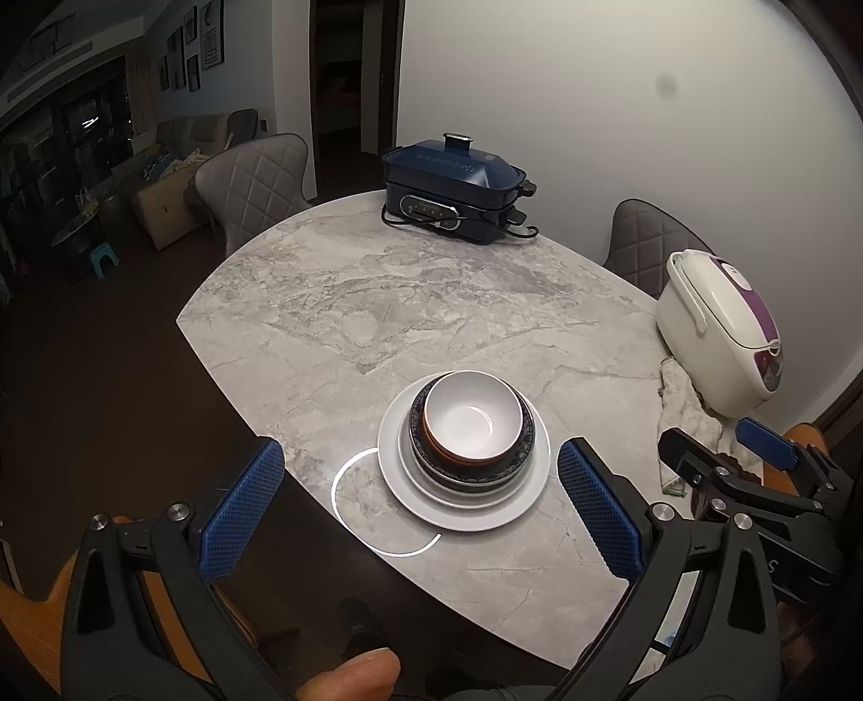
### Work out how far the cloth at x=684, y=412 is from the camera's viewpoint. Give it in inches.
19.3 in

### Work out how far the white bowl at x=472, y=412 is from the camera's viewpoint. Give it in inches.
17.2 in

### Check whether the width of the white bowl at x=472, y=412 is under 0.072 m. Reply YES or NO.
NO

